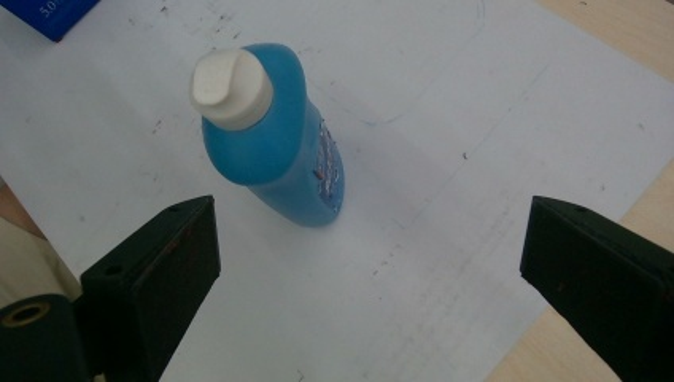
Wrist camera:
Q: Planning a pinch grasp: is the white cap located at (232,91) narrower than the 0.017 m finger gap?
A: Yes
B: No
A: B: No
Q: how far is the white cap located at (232,91) from the blue bottle located at (267,139) in real life
A: 0.027 m
B: 0.054 m
C: 0.110 m
A: A: 0.027 m
Q: What's the distance to the white cap located at (232,91) from the camera position?
A: 0.342 m
B: 0.219 m
C: 0.140 m
A: C: 0.140 m
